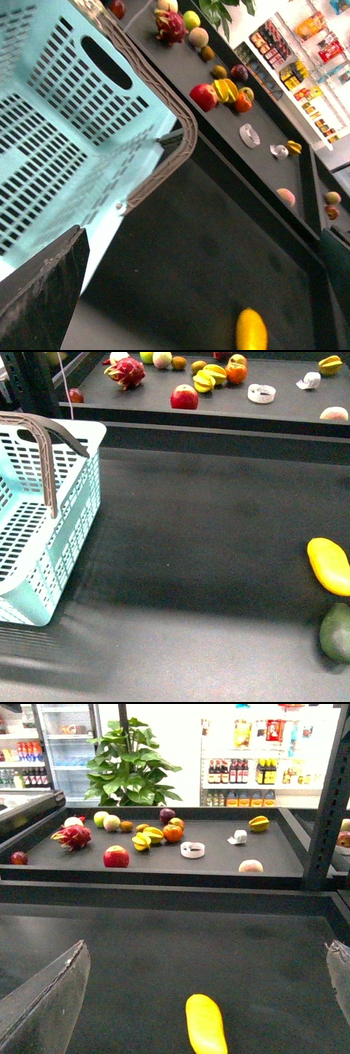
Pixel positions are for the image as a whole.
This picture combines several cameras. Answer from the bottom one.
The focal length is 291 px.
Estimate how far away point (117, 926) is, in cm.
79.3
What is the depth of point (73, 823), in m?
1.39
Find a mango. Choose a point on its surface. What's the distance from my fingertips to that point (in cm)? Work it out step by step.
Where the fingertips would meet: at (201, 947), depth ≈ 10.0 cm
Mango: at (205, 1023), depth ≈ 48.8 cm
Ahead = object depth - fingertip depth = 48.8 - 10.0 = 38.8 cm
Right of the fingertips ≈ 3.9 cm
Down from the fingertips ≈ 21.6 cm
Total distance = √(ahead² + right² + down²) = √(38.8² + 3.9² + 21.6²) = 44.6 cm
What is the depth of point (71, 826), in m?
1.28
